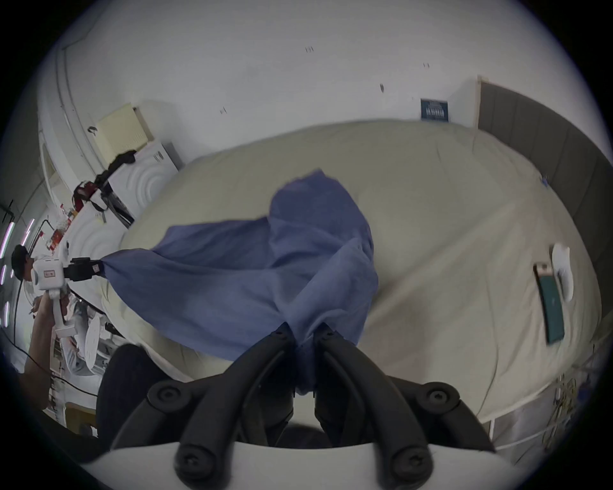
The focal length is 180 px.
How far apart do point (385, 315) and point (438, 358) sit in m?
0.10

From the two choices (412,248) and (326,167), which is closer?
(412,248)

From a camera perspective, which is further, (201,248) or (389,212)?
(201,248)

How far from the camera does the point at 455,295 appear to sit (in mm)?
202

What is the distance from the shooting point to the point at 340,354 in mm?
68

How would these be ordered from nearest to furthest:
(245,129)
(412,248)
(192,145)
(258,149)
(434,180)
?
(412,248), (434,180), (258,149), (245,129), (192,145)

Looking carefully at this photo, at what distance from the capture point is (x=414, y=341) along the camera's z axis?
0.612 ft

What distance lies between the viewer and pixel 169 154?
119.8cm

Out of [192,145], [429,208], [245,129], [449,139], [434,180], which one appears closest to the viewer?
[429,208]

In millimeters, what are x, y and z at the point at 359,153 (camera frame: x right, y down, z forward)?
(167, -290, 513)

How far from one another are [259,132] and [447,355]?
132.8cm

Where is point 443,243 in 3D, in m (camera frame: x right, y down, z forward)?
(0.237, -0.004, 0.258)

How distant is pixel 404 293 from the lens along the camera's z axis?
231 mm

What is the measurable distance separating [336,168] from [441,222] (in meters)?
0.32

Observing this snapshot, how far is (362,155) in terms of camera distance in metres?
0.50

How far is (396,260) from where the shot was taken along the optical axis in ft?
0.87

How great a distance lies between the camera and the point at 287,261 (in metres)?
0.28

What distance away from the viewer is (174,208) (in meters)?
0.64

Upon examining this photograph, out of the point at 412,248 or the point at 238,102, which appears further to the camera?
the point at 238,102

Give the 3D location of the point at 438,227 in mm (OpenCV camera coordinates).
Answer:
(246, -33, 279)

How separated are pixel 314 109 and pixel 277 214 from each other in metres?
0.89

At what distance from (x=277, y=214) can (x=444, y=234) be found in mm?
320

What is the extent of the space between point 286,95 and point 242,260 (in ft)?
3.33
